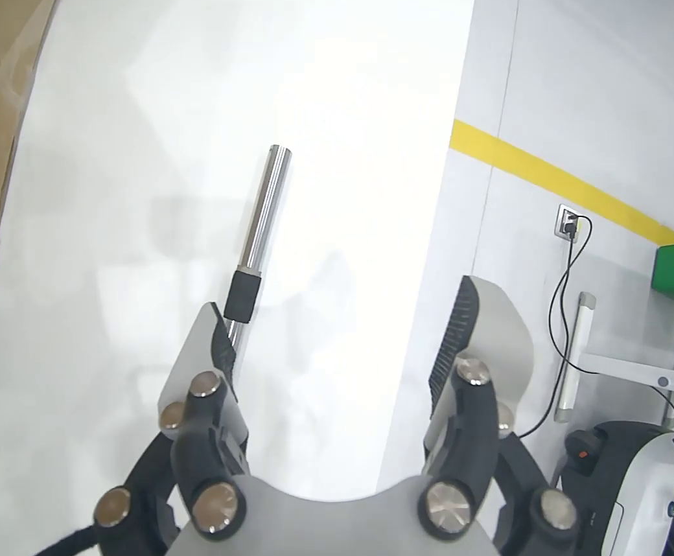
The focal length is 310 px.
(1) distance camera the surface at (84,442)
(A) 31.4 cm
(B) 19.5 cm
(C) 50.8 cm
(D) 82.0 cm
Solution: (B) 19.5 cm
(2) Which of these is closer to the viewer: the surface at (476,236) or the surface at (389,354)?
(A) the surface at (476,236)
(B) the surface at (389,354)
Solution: (B) the surface at (389,354)
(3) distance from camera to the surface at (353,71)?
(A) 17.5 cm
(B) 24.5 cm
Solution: (B) 24.5 cm
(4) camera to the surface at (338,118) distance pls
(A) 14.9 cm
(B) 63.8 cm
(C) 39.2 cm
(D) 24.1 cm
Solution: (D) 24.1 cm
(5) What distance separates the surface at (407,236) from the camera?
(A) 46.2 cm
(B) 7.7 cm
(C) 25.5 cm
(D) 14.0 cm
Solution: (C) 25.5 cm
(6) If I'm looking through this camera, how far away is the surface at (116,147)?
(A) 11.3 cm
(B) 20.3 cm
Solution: (B) 20.3 cm
